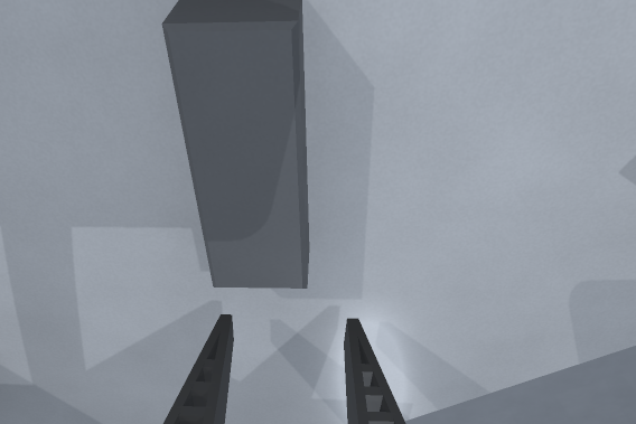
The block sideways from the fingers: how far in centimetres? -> 0.8cm left
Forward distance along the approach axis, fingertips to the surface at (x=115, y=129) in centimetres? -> 1.2cm
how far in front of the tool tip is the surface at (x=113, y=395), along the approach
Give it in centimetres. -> 1.4cm
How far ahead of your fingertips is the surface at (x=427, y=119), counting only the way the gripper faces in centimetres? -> 0.9cm
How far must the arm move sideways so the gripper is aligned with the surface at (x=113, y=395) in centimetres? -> 6.2cm left
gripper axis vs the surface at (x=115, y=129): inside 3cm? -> no
